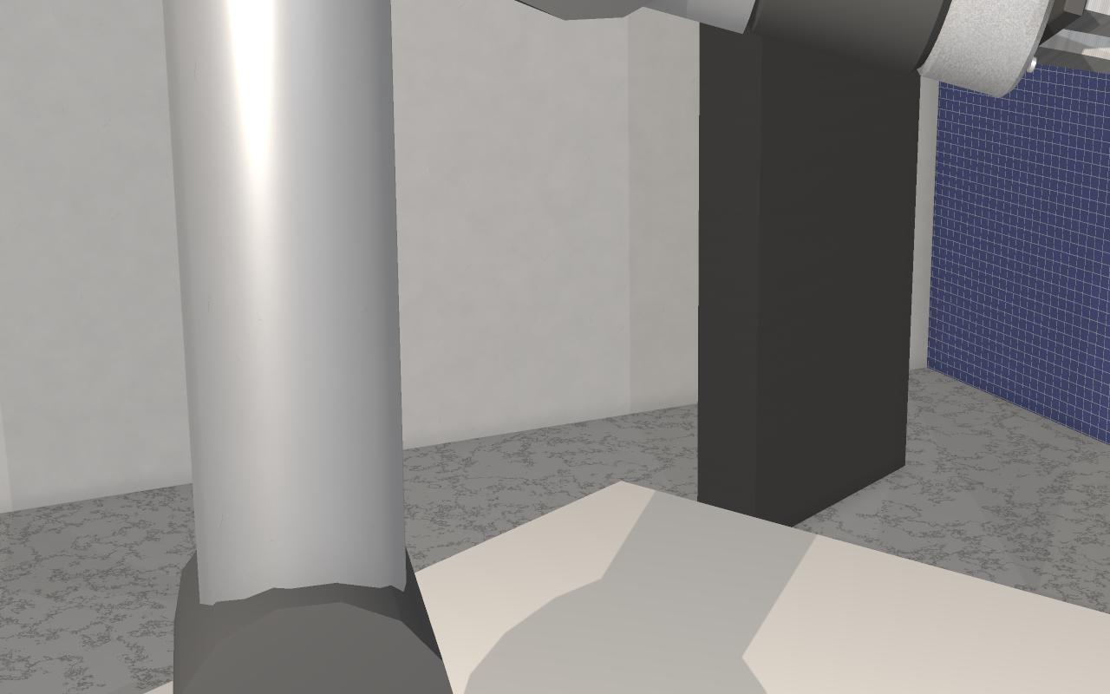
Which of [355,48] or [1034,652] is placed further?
[1034,652]

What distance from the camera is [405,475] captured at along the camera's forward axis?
147.75 inches

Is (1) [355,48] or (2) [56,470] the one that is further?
(2) [56,470]

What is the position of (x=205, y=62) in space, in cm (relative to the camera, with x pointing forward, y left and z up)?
(45.5, 9.3, 7.6)

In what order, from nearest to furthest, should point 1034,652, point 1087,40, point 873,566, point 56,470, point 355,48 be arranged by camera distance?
point 355,48, point 1087,40, point 1034,652, point 873,566, point 56,470

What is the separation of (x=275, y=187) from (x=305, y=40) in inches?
1.58

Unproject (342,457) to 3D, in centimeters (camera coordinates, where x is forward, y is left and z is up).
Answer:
(48.5, 6.1, -3.2)

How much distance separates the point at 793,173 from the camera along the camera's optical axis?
126.16 inches

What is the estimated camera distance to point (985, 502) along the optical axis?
3.532 m

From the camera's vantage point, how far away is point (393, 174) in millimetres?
488

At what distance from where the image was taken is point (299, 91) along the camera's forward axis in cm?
45.4

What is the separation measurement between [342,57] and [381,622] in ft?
0.521

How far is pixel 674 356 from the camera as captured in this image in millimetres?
4153

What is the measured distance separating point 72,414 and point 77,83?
693 mm

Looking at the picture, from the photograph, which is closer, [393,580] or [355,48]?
[355,48]

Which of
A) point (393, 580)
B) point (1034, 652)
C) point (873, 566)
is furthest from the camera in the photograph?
point (873, 566)

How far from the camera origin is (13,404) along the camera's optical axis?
353.5cm

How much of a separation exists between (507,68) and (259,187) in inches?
133.25

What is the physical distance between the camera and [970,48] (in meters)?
0.529

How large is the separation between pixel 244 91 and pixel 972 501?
10.669 feet

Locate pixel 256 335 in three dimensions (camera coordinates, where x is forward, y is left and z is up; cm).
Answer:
(47.1, 8.3, 0.3)

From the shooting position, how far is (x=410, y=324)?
3851 millimetres

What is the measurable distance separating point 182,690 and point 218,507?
53 millimetres
